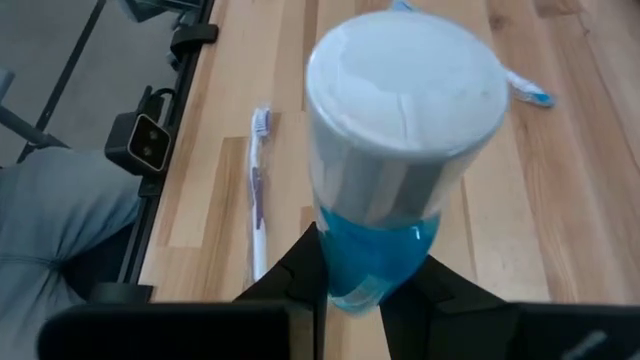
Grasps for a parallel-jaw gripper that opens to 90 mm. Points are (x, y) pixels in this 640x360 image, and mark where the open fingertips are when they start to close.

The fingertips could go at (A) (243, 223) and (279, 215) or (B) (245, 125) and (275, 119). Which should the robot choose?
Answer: A

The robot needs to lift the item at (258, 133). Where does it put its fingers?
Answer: [[241, 188], [273, 184]]

